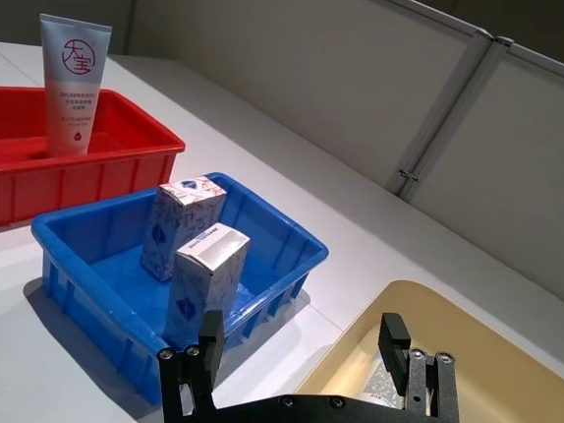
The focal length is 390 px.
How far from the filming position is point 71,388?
28.3 centimetres

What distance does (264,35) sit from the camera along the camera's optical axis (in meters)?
0.977

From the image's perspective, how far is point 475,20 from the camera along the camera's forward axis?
2071mm

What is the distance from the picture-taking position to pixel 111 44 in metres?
1.249

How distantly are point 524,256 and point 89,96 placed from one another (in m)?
0.825

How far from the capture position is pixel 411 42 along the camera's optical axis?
80.3 cm

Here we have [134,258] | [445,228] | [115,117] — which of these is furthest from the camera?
[445,228]

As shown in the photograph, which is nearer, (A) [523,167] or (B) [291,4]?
(A) [523,167]

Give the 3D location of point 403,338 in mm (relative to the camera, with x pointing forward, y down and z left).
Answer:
(153, 51, -48)

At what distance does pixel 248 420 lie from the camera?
112 mm

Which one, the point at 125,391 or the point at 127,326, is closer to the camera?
the point at 127,326

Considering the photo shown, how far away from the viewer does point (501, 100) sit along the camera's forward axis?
0.745m

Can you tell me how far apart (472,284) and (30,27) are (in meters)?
1.325

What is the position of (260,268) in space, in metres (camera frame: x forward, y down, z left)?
(0.480, 0.070, 0.026)

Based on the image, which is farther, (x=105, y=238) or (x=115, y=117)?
(x=115, y=117)

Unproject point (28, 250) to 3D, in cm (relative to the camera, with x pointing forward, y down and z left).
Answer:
(37.3, 3.8, 24.8)

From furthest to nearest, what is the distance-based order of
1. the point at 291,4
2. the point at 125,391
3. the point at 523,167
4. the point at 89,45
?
1. the point at 291,4
2. the point at 523,167
3. the point at 89,45
4. the point at 125,391

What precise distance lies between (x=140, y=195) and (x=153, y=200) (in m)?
0.020

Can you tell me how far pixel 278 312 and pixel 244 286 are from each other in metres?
0.049

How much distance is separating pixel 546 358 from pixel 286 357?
16.99 inches

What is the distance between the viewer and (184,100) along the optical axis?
34.74 inches

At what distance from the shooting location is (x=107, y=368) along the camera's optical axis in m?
0.306

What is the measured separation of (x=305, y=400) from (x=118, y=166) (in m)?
0.410
